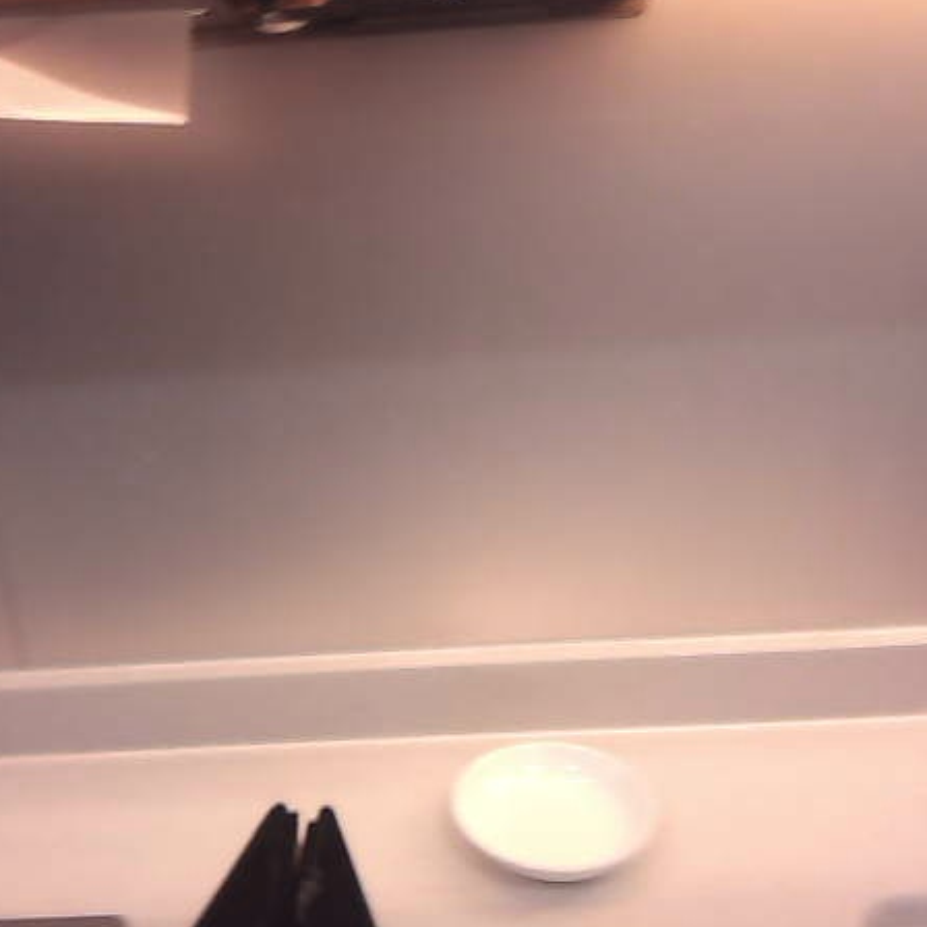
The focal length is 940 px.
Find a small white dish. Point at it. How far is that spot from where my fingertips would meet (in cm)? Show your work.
Where the fingertips would meet: pixel (306, 847), depth: about 9.6 cm
Small white dish: pixel (553, 812), depth: about 49.6 cm
Forward = object depth - fingertip depth = 49.6 - 9.6 = 40.0 cm
Right of the fingertips: about 9.2 cm
Down from the fingertips: about 13.7 cm
Total distance = sqrt(forward^2 + right^2 + down^2) = sqrt(40.0^2 + 9.2^2 + 13.7^2) = 43.3 cm
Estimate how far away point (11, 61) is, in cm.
41.5
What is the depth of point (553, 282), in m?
0.510
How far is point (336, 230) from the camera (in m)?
0.503
